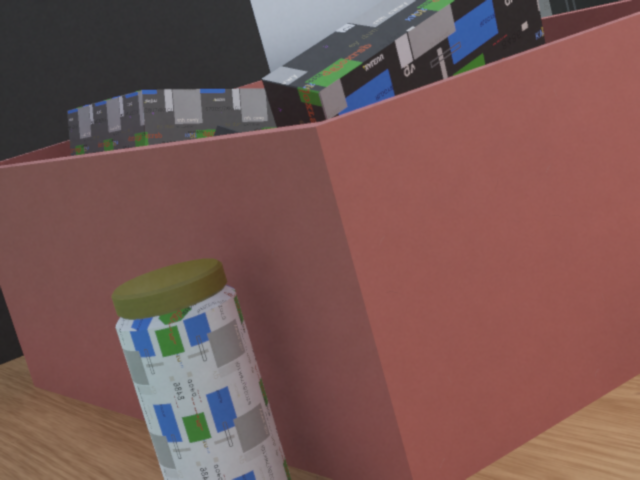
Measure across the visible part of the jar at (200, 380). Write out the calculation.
Actual size ≈ 7.1 cm
Edge pixels: (139, 399), (256, 364)
Size in the image = sqrt((256 - 139)^2 + (399 - 364)^2) = 122 px
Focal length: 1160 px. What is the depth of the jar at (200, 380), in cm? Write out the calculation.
Distance = focal length * actual size / size in the image = 1160 * 7.1 / 122 = 67.5 cm
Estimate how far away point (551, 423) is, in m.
0.702
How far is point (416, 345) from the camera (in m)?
0.643
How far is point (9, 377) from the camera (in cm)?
120.6
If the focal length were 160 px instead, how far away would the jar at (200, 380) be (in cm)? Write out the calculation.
Distance = focal length * actual size / size in the image = 160 * 7.1 / 122 = 9.3 cm
